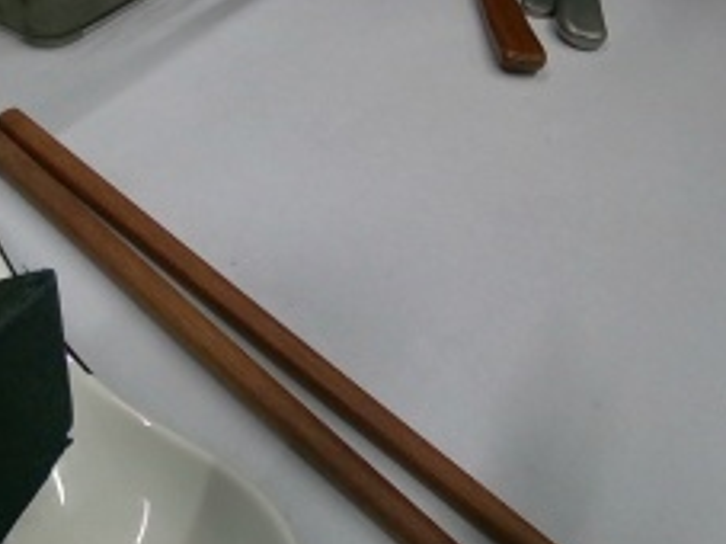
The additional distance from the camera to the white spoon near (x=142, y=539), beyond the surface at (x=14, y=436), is 5cm.
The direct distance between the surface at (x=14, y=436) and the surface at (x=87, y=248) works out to 9cm.
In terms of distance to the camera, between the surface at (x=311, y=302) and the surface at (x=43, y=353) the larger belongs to the surface at (x=311, y=302).
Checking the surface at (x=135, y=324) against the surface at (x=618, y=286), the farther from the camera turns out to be the surface at (x=618, y=286).
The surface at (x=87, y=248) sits 16cm from the camera.
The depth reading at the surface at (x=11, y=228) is 17cm.
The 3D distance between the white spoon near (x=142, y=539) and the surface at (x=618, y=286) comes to 12cm.
